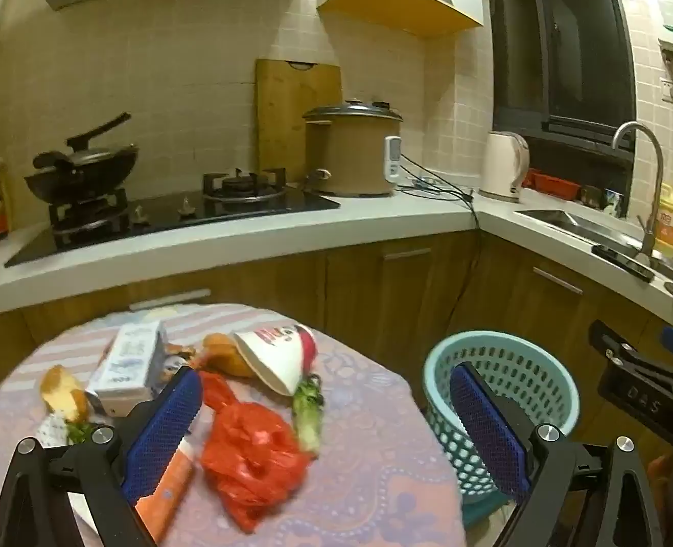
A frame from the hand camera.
- Tell me how far into the scene the surface at <576, 412> sits, measured from the camera. No need to be exact.
- About 0.33 m.
- Can you tell how far the surface at <464, 211> is from the camera? No need to be exact.
- It's roughly 0.74 m from the lens.
- Looking at this photo, what's the depth of the surface at <196, 130>? No need to be exact.
- 0.87 m from the camera.
- For this image, determine the depth of the surface at <220, 322>. No need to be exact.
- Around 0.43 m.
